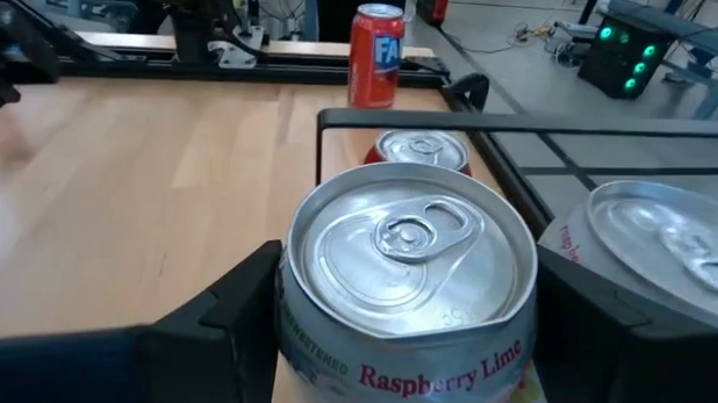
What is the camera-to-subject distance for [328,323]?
0.073 meters

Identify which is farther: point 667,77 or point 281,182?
point 667,77

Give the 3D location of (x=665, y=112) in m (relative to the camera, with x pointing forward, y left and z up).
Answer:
(2.639, -2.161, 0.631)

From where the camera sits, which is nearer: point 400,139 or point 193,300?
point 193,300

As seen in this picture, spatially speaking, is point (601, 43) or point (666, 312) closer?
point (666, 312)

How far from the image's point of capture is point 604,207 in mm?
117

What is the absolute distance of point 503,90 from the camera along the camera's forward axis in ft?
8.948

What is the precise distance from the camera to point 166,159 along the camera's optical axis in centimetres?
38.5

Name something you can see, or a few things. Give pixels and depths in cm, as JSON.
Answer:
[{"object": "silver-topped Raspberry Lime can", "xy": [410, 243], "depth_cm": 8.4}]

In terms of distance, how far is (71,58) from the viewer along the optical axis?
50.2 centimetres

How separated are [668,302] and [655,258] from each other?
0.043ft

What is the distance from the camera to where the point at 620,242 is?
106mm

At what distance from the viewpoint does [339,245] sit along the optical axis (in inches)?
3.27

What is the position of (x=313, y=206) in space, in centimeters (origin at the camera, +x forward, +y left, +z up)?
(9.0, 1.1, -0.1)

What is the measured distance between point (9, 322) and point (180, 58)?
0.408 m

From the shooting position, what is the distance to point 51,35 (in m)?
0.478

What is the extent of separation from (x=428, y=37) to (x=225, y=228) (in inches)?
143.42

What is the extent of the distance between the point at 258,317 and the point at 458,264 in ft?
0.150
